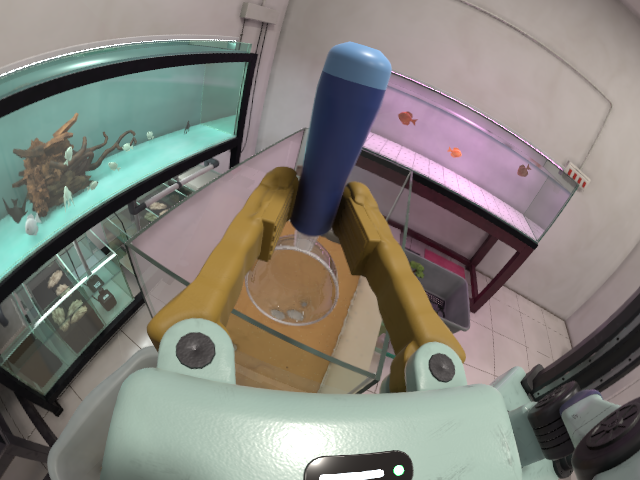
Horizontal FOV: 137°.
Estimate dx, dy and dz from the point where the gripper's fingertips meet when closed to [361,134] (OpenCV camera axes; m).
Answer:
(0.018, -0.020, -0.037)

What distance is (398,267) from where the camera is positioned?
0.317 feet

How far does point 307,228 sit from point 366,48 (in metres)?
0.083

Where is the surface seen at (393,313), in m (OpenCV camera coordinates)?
(0.026, 0.026, 0.089)

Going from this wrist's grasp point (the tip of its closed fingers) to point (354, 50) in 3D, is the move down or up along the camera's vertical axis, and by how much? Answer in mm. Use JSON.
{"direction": "up", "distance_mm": 44}

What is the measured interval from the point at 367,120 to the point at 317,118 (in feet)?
0.063

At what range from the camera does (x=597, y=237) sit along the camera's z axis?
1.402m

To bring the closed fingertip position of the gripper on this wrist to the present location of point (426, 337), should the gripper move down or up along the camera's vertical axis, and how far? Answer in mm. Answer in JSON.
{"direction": "down", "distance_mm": 50}

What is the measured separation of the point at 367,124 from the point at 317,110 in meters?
0.020

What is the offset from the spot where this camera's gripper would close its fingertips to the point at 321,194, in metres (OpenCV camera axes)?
(0.003, 0.000, -0.019)

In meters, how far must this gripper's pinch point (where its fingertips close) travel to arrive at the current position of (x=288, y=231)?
0.764

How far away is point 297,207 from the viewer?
125mm

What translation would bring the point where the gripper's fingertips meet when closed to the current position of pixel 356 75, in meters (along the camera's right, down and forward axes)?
(0.015, -0.036, -0.055)

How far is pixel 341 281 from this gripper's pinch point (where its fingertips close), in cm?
68.0

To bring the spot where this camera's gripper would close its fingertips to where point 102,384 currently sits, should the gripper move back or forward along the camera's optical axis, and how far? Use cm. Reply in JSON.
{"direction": "forward", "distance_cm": 15.3}

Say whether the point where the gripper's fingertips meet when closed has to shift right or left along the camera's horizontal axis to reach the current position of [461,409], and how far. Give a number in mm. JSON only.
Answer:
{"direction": "right", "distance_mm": 32}

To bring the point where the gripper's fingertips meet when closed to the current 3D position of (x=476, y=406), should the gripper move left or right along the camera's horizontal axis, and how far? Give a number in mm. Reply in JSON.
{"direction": "right", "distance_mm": 36}

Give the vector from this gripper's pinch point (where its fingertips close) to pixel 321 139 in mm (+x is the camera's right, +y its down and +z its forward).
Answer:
(3, -19, -36)

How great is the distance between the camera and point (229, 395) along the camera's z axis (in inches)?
1.49

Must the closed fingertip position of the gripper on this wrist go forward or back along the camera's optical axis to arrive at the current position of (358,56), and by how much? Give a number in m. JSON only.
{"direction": "back", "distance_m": 0.059}
